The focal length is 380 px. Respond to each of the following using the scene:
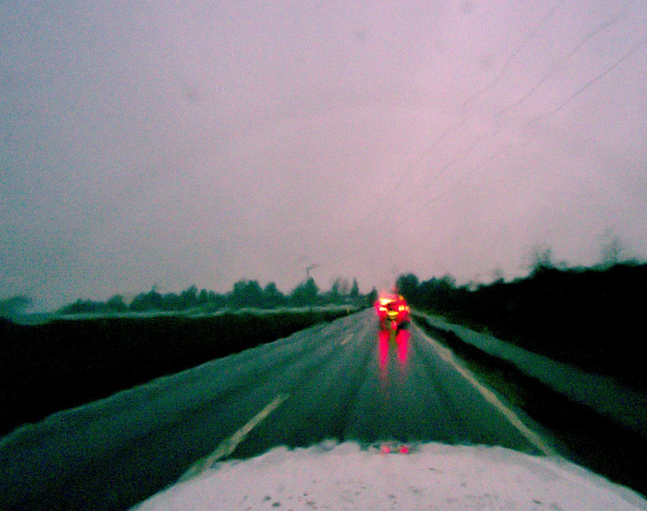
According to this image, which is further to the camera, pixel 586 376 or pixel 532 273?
pixel 532 273

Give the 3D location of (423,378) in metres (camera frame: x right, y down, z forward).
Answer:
(2.02, 2.39, 7.10)

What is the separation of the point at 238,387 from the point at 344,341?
7.94m

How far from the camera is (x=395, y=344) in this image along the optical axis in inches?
843

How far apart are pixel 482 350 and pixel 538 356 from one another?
163 centimetres

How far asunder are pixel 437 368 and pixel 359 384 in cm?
217

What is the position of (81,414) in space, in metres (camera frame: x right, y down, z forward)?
(-3.77, 2.51, 6.49)

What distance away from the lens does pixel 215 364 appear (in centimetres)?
1145

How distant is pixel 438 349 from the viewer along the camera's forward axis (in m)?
11.5

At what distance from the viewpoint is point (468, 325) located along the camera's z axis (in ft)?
79.6

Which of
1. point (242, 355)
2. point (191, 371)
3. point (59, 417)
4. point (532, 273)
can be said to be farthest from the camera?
point (532, 273)

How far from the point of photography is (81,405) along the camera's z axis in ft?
24.5

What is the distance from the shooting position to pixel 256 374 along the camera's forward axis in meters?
8.58

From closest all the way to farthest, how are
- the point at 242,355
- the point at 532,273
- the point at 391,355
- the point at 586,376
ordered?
the point at 586,376 → the point at 242,355 → the point at 391,355 → the point at 532,273

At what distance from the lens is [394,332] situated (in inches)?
859

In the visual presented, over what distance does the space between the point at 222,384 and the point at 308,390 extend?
84.3 inches

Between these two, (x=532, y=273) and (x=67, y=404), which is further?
(x=532, y=273)

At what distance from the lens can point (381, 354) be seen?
21.4 meters

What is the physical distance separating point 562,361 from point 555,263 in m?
33.7

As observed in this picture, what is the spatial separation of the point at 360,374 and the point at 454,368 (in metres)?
2.45

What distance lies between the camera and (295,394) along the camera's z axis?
6.35m

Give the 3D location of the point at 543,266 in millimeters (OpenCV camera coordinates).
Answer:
(25648, 1011, 40596)

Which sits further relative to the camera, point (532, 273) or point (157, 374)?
point (532, 273)
